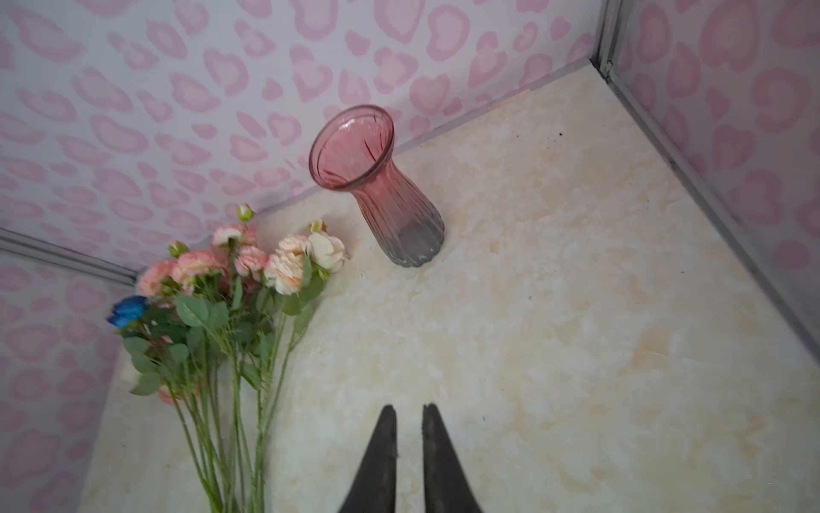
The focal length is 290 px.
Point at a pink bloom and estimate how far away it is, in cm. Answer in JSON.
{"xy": [149, 287], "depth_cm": 49.3}
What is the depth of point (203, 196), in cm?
61.6
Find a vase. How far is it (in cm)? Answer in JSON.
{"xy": [351, 150], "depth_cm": 33.3}
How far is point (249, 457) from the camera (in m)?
0.448
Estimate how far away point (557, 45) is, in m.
0.481
